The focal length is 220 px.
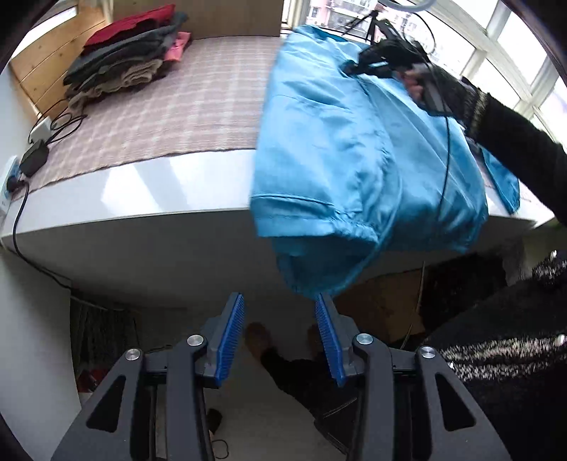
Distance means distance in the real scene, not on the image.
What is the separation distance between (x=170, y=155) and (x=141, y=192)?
0.06m

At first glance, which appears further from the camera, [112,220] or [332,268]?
[332,268]

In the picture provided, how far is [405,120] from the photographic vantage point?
28.6 centimetres

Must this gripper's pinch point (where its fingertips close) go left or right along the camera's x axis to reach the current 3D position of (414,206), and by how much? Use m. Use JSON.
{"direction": "right", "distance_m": 0.166}

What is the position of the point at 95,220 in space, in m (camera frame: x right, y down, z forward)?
(-0.208, -0.021, 0.178)

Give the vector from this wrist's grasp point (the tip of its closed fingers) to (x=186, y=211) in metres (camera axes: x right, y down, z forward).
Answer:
(-0.091, -0.061, 0.064)

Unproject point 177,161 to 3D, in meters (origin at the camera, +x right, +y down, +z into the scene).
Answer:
(-0.119, -0.089, 0.218)

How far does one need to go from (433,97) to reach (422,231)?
24.2 centimetres

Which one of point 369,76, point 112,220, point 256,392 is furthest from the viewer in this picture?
point 256,392

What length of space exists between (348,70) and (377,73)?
6.3 centimetres

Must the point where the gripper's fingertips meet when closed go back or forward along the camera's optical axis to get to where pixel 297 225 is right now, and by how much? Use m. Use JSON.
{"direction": "forward", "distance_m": 0.064}

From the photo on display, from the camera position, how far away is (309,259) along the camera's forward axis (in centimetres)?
23.3

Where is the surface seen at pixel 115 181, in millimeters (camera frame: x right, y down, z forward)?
(-199, -69, 200)

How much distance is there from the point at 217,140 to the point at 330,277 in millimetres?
217

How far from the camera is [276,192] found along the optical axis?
0.19 meters

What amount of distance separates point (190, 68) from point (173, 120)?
206 millimetres

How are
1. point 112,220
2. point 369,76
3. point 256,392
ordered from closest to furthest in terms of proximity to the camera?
1. point 112,220
2. point 369,76
3. point 256,392

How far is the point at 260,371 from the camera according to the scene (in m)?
0.79

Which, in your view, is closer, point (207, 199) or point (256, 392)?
point (207, 199)

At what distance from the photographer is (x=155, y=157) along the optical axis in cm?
21.7

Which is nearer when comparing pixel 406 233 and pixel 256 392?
pixel 406 233

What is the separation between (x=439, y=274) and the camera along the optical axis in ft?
2.14

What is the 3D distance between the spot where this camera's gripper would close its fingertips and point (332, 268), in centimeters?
13.5

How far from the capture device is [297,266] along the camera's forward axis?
0.804ft

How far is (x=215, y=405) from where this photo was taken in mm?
699

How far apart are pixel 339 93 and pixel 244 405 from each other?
106.4 centimetres

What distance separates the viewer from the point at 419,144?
26.5 cm
